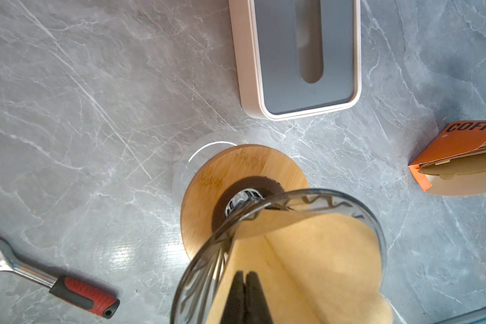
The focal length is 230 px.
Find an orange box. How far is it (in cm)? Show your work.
Location: (467, 162)
Edges: (482, 121), (484, 192)
Size in pixels = sqrt((484 - 482)^2 + (192 - 121)^2) = 71 px
True size ≈ 10.0 cm
Distance from the camera = focal length * true size / size in pixels = 230 * 10.0 / 71 = 32.4 cm
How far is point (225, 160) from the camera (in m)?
0.16
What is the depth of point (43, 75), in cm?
21.4
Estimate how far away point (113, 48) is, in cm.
22.9
